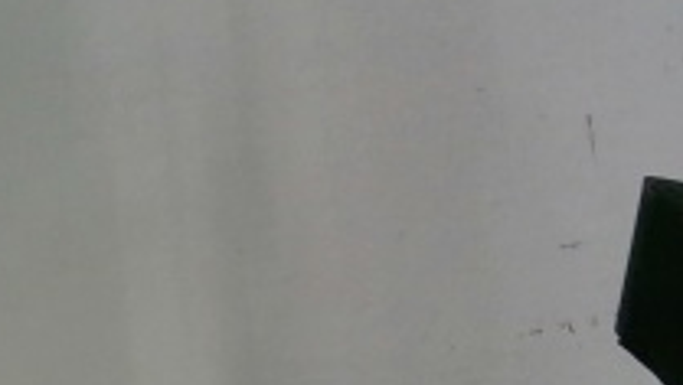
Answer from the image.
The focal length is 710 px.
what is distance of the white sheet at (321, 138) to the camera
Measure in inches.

9.8 in

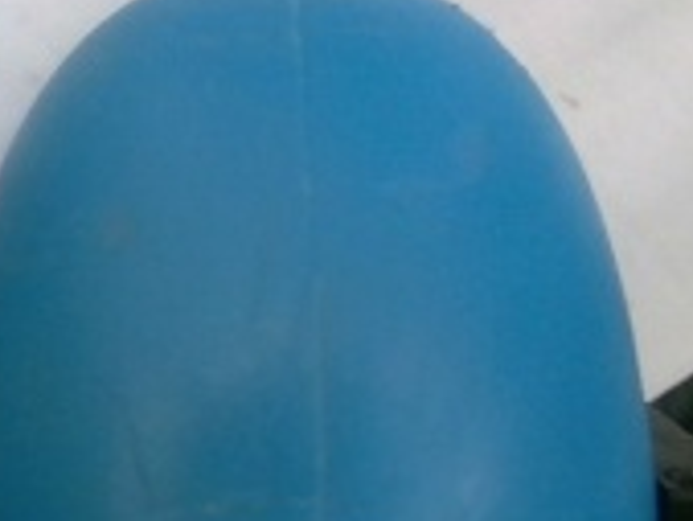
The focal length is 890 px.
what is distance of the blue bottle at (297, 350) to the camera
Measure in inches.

2.7 in

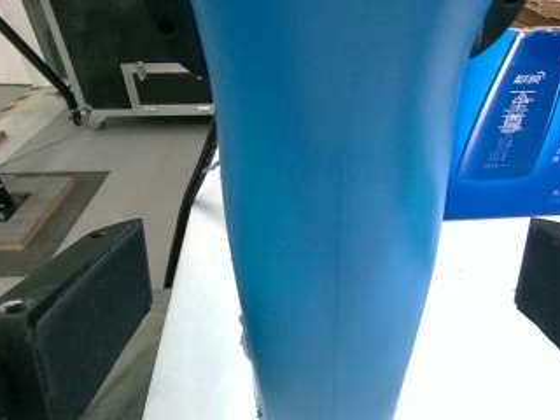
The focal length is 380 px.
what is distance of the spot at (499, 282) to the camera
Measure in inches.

11.1 in

